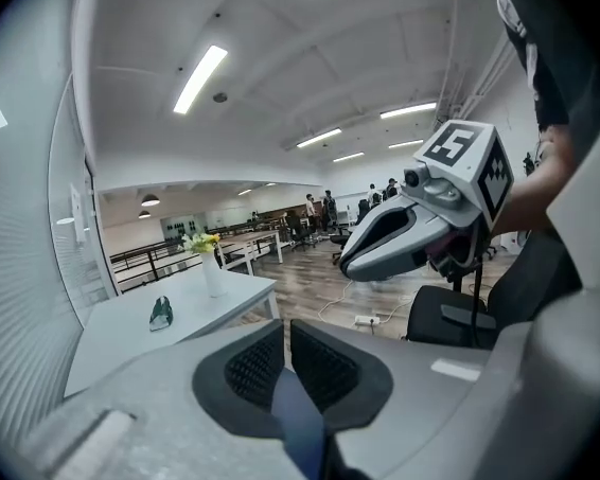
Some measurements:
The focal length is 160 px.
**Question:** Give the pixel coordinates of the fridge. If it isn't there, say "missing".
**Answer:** missing

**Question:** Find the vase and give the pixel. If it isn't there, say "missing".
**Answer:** x=211, y=274

